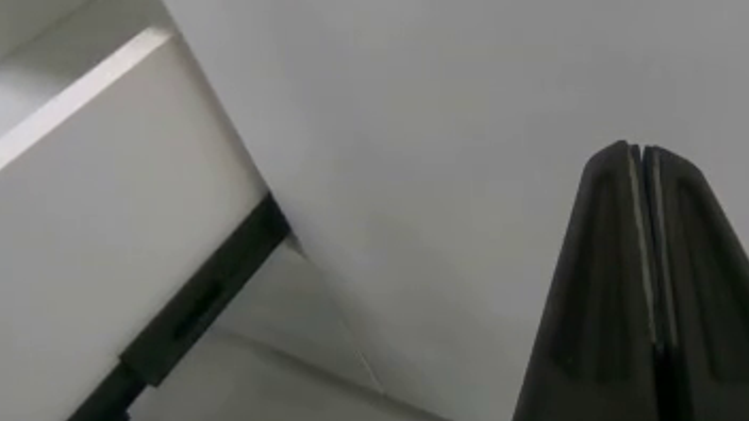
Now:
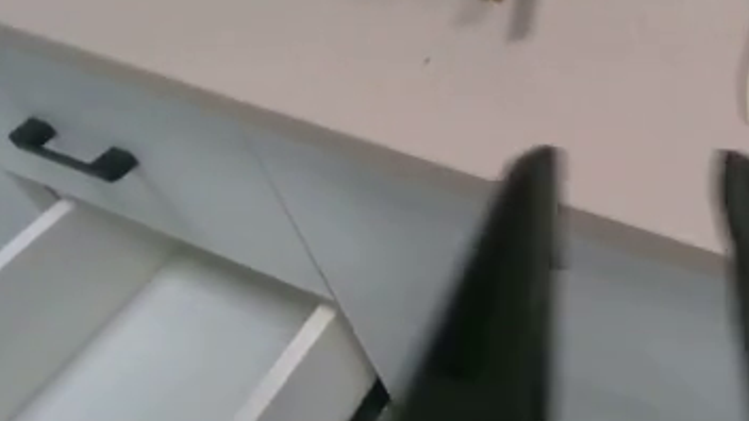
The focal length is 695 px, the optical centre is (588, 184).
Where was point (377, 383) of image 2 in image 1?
[267, 199]
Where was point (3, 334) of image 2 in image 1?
out of view
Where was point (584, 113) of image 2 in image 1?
out of view
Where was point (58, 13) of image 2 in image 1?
out of view
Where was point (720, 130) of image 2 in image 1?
out of view
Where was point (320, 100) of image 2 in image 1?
out of view
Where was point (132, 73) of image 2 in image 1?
out of view
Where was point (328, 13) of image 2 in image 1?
out of view
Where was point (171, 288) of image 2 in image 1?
out of view
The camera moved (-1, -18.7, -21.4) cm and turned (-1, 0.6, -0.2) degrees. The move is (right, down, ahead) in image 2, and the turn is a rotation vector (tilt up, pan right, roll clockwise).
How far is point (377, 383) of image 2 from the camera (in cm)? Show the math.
Match in image 1: (267, 199)
Lens distortion: small
With the camera's turn undone = (267, 199) rotated by (1, -0.6, 0.2) degrees = (258, 186)
Disparity in y = 186 - 383 = -197 px
Pixels from centre = 186 - 184 = 2 px
Depth = (focal length * move down - pixels from centre * move ahead) / disparity = (695 * (-18.7) - 2 * (-21.4)) / (-197) = (-12996.5 - (-42.8)) / (-197) = -12953.7 / (-197) = 65.8 cm
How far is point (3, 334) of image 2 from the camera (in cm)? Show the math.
Match in image 1: out of view, so can't triangulate
Depth: about 62.5 cm
